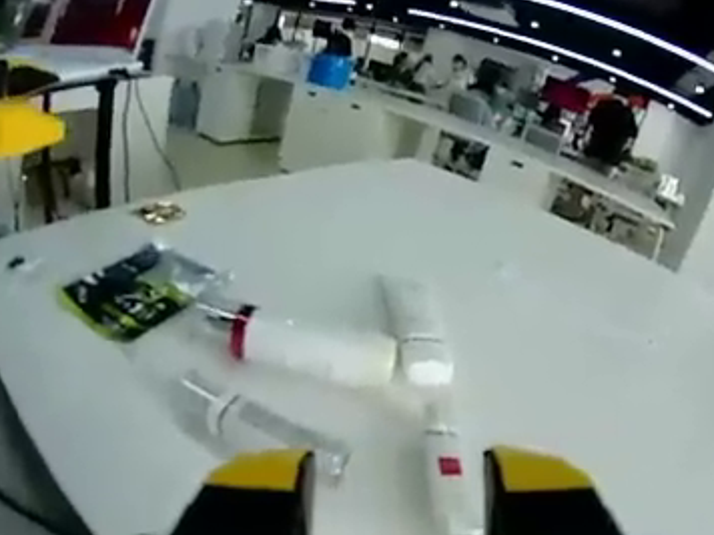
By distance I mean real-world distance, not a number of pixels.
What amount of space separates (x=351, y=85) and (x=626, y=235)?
3004 mm

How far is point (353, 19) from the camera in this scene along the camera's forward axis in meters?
5.358

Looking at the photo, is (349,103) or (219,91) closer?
(349,103)

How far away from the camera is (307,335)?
323 mm

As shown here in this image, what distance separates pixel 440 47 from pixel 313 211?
18.252 feet

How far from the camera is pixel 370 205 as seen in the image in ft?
2.444

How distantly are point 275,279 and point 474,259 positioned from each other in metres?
0.327

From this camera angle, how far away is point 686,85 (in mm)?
3977

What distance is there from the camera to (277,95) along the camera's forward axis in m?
3.856

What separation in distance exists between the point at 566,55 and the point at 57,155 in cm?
594.8

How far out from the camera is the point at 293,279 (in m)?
0.462

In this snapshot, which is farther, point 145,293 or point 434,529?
point 145,293

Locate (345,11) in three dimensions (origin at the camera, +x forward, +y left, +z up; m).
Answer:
(5.795, 0.253, 4.077)

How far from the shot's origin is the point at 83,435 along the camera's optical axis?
0.716ft

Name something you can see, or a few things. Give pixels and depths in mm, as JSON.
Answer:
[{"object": "counter", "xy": [632, 397], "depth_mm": 383}]

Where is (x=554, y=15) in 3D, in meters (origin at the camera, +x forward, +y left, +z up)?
(4.621, -2.680, 3.564)

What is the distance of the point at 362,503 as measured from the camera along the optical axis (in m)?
0.235

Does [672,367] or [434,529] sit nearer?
[434,529]
